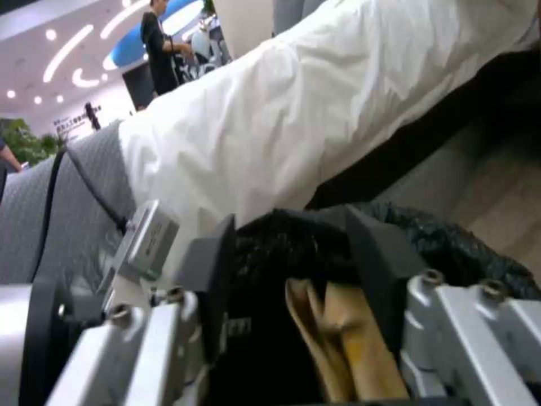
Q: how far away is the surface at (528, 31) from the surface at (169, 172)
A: About 90 centimetres, straight-line.
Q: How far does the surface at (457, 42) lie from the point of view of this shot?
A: Approximately 64 centimetres.
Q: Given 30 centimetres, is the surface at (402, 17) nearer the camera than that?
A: No
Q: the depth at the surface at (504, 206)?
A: That's 78 centimetres.
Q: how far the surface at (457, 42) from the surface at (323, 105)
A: Close to 36 centimetres.
